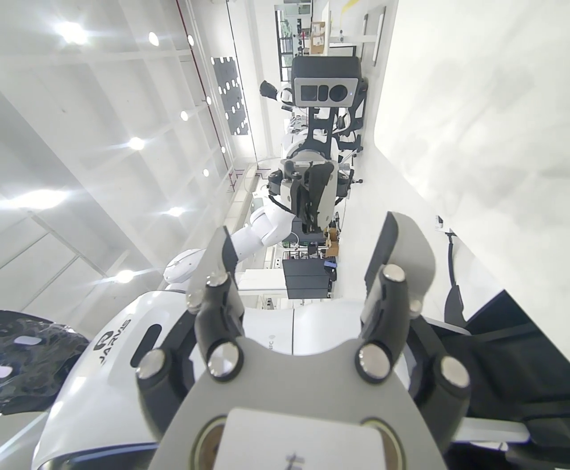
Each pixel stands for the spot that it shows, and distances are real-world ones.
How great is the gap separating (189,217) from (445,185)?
647.7 cm

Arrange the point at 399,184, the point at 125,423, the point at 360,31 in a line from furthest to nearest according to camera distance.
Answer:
the point at 360,31 → the point at 399,184 → the point at 125,423

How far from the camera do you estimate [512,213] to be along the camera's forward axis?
21.7cm

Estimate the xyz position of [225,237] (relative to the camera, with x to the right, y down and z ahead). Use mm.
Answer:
(-41, 10, 107)

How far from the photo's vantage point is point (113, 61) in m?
3.99

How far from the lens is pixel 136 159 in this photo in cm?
443.6

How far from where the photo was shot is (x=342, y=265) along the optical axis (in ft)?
14.81

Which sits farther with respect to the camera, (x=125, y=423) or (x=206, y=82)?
(x=206, y=82)

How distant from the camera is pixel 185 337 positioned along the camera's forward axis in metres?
0.07

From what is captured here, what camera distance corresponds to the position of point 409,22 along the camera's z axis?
16.24 inches

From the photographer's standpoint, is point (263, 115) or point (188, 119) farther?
point (263, 115)

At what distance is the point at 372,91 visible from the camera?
8.327 feet

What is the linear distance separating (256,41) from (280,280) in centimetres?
717.7

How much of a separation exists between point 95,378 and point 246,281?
5.94 meters

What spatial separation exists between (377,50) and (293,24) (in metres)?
5.05

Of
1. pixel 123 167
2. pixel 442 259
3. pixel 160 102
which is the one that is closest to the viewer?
pixel 442 259

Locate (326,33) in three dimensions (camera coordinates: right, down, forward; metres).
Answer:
(0.278, -2.124, 2.260)

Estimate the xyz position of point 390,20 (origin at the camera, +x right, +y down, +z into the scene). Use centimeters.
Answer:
(87.9, -198.6, 198.1)

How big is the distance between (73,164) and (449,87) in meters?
5.38

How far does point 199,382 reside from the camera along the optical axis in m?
0.05

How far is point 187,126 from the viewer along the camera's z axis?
18.583 ft

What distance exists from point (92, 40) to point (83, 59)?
18.21 inches

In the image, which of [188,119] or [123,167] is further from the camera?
[188,119]
